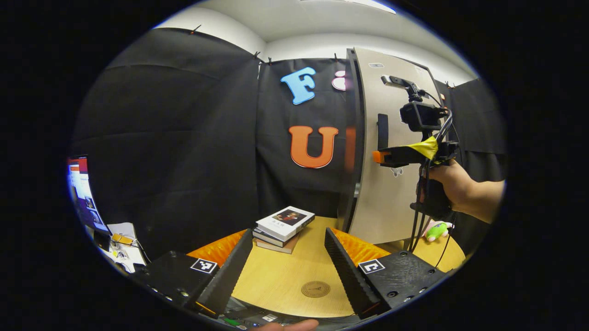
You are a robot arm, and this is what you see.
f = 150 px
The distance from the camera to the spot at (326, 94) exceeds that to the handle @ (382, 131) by 52.6 cm.
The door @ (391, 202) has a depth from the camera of 36.6 cm.
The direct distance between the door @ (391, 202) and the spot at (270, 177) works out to 77.7 cm.
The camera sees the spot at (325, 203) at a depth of 89.5 cm.
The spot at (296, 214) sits 68.4 cm from the camera.
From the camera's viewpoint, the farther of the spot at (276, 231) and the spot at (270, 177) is the spot at (270, 177).
